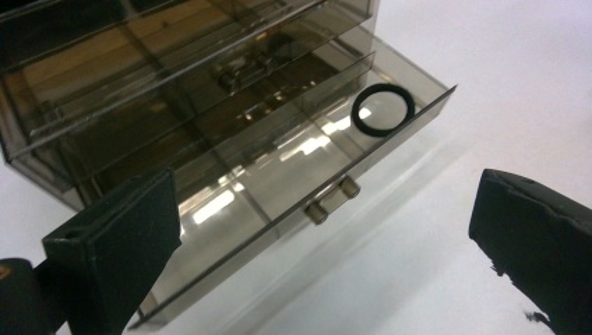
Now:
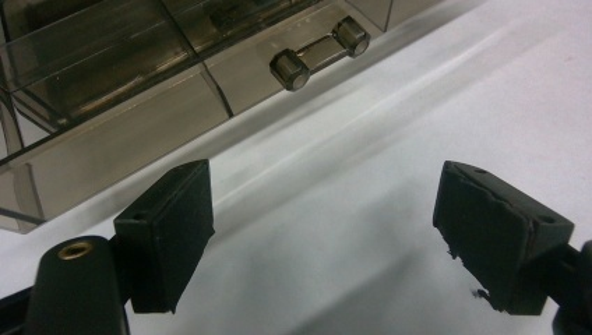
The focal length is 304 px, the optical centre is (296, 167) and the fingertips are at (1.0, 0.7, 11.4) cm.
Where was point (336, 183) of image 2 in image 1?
[340, 269]
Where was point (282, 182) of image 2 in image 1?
[303, 273]
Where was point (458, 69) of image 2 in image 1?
[410, 179]
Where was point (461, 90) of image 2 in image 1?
[413, 195]
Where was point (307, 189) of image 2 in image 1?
[320, 276]
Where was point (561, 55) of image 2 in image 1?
[470, 167]
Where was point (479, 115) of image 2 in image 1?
[425, 213]
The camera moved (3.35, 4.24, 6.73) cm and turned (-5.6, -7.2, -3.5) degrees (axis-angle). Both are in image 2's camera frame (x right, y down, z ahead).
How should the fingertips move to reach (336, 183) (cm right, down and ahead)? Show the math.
Same point in image 1: (340, 269)
Lens distortion: small
With the camera's turn undone = (340, 269) rotated by (5.6, 7.2, 3.5) degrees = (373, 243)
Parallax in y = 243 - 183 = 60 px
Pixels from centre = 243 - 167 = 76 px
Depth = (focal length * move down - pixels from centre * move ahead) / parallax = (304 * 4.24 - 76 * 6.73) / 60 = (1288.96 - 511.48) / 60 = 777.48 / 60 = 13.0 cm
Right of the camera = (x - centre x) * depth / focal length = (336 - 296) * 13.0 / 304 = 1.7 cm
Down from the camera = (y - centre y) * depth / focal length = (183 - 167) * 13.0 / 304 = 0.7 cm
Offset = (right, down, depth) - fingertips = (1.7, 0.7, 13.0) - (1.0, 0.7, 11.4) = (0.7, 0.0, 1.6) cm
Would the fingertips close on that exact spot? no
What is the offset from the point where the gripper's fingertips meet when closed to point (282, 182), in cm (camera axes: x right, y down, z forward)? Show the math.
Same point in image 1: (303, 273)
Lens distortion: small
With the camera's turn undone = (303, 273) rotated by (5.6, 7.2, 3.5) degrees = (335, 243)
Parallax in y = 243 - 182 = 61 px
Pixels from centre = 243 - 167 = 76 px
Depth = (focal length * move down - pixels from centre * move ahead) / parallax = (304 * 4.24 - 76 * 6.73) / 61 = (1288.96 - 511.48) / 61 = 777.48 / 61 = 12.7 cm
Right of the camera = (x - centre x) * depth / focal length = (282 - 296) * 12.7 / 304 = -0.6 cm
Down from the camera = (y - centre y) * depth / focal length = (182 - 167) * 12.7 / 304 = 0.6 cm
Offset = (right, down, depth) - fingertips = (-0.6, 0.6, 12.7) - (1.0, 0.7, 11.4) = (-1.6, -0.1, 1.3) cm
Would the fingertips close on that exact spot? maybe
